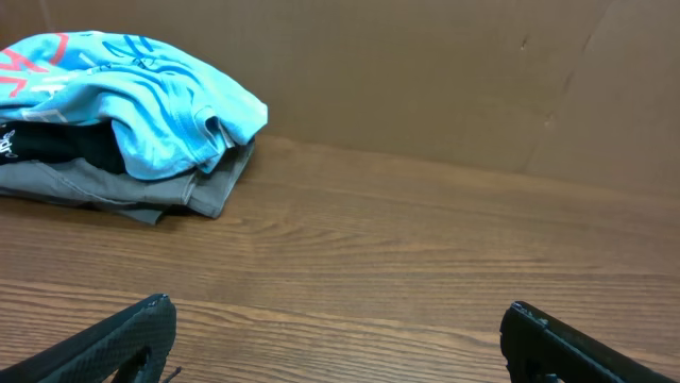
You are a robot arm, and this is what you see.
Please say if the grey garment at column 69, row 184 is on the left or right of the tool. Compared with the jaws, the grey garment at column 69, row 184 is off to the left.
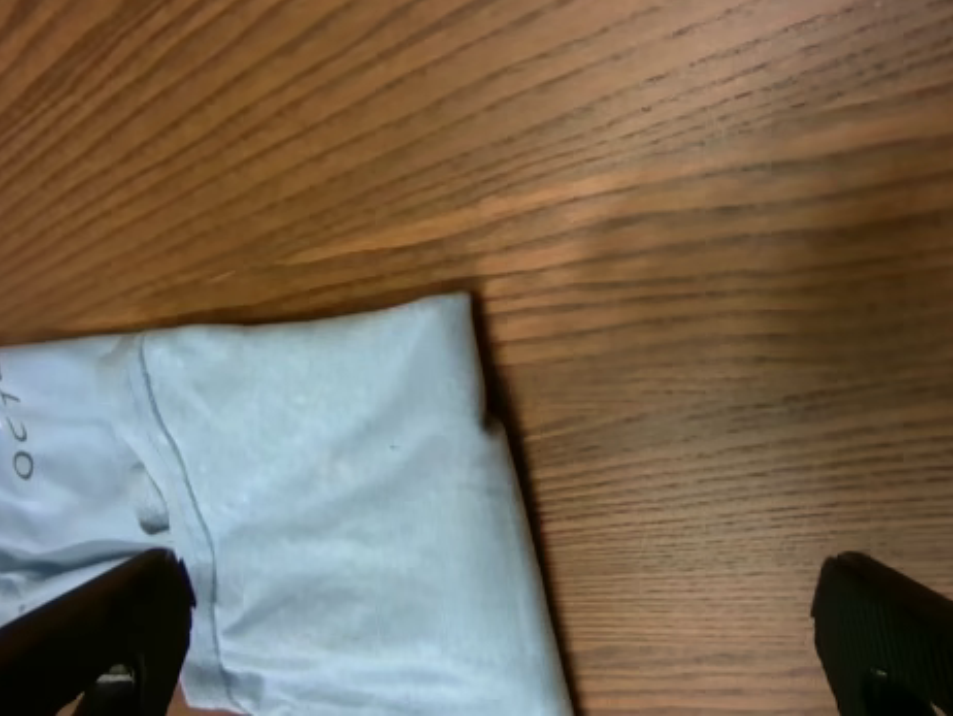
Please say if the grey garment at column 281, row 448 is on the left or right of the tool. Compared with the jaws, the grey garment at column 281, row 448 is off to the left.
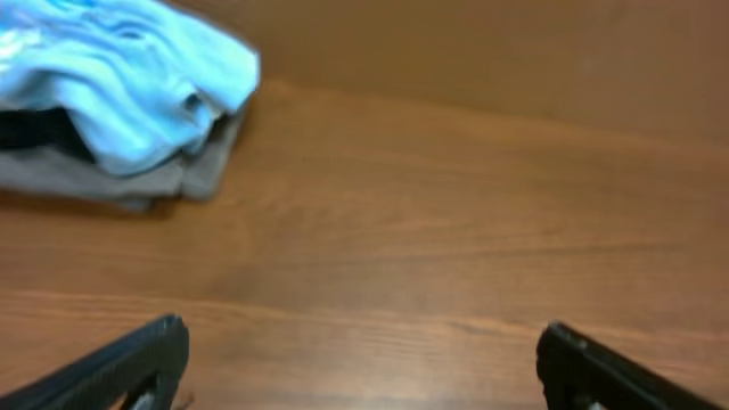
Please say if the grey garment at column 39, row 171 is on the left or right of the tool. Compared with the jaws, the grey garment at column 39, row 171 is off to the left.
